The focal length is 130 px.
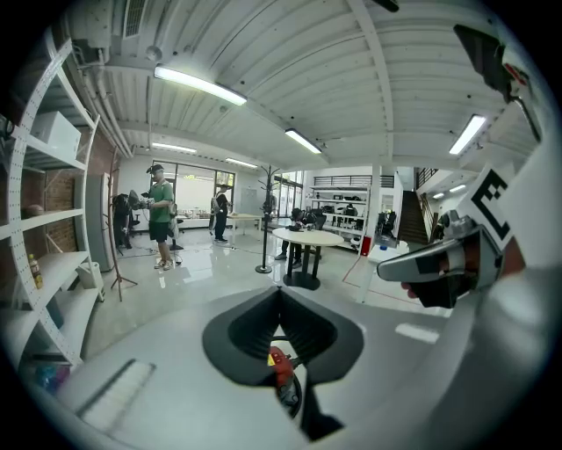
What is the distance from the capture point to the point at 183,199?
4256mm

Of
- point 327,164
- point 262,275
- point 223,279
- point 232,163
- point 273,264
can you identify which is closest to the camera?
point 223,279

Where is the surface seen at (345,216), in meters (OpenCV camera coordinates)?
(1.716, -0.281, 3.222)

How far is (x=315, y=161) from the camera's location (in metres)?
4.130

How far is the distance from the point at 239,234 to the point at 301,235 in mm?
3263

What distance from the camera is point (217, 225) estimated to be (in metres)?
3.385

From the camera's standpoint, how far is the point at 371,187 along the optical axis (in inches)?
124.11

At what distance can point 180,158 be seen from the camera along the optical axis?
12.277 feet

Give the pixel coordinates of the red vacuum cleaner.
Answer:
[279,364]

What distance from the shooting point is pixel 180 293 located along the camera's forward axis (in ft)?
4.081

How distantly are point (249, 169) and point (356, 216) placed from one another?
4.708 m

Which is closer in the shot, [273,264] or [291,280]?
[291,280]

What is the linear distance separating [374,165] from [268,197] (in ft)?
10.606

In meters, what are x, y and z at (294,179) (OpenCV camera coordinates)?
(0.691, -2.167, 5.785)

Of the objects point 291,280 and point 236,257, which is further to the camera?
point 236,257

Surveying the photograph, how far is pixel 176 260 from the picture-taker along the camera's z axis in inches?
78.25

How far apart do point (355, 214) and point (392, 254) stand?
2.488 meters

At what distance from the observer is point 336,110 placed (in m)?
1.656
